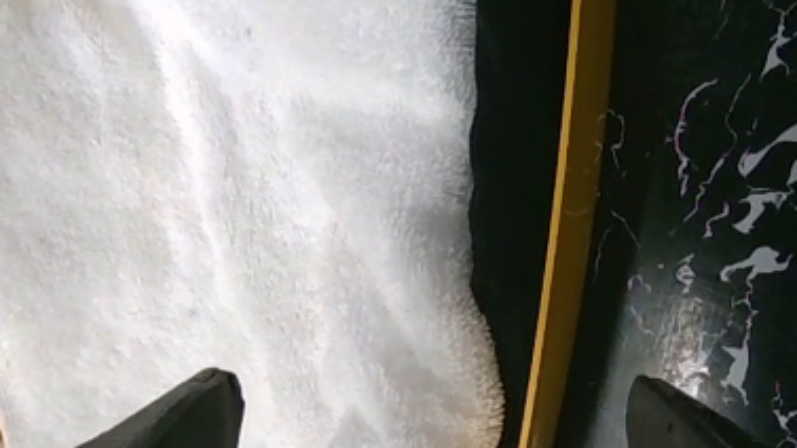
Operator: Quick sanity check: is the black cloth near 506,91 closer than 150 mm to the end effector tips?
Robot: Yes.
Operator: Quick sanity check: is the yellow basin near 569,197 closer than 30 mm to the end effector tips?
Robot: No.
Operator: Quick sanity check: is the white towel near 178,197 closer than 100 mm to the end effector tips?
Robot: No.
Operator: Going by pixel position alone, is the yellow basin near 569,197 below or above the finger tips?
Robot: Above.
